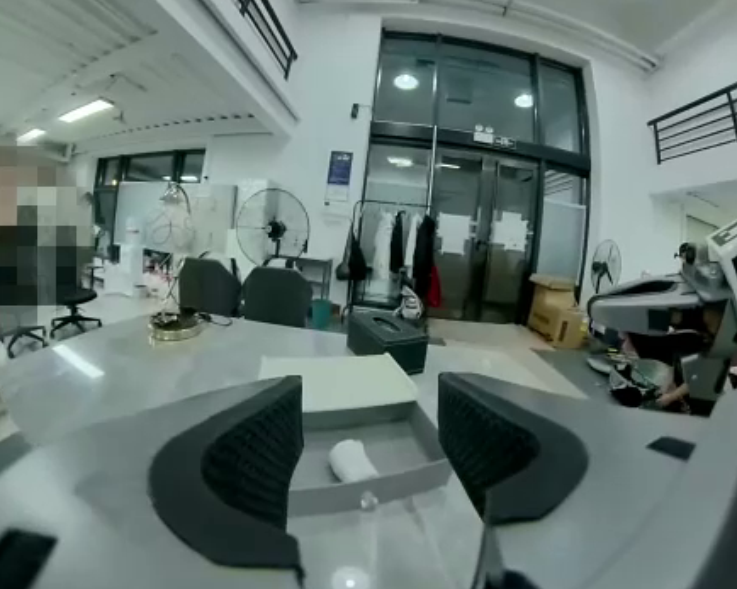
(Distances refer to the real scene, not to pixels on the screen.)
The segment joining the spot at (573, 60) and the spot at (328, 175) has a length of 4.56 m.
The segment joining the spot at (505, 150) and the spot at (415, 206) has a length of 1.58 m.
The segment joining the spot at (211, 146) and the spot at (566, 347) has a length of 5.47 m.
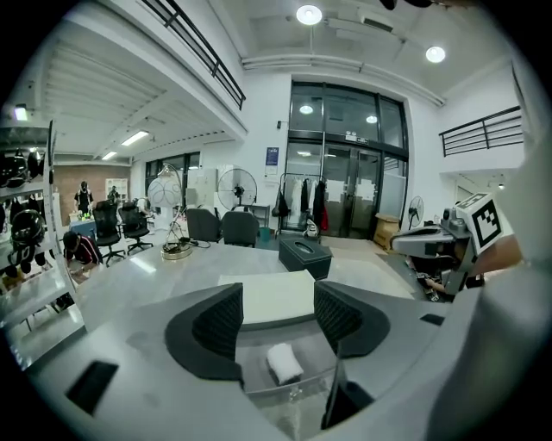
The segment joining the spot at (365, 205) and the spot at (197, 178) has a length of 4.33 m.
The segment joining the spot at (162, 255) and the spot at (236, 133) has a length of 2.92 m.
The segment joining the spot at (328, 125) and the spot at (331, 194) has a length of 1.85 m.
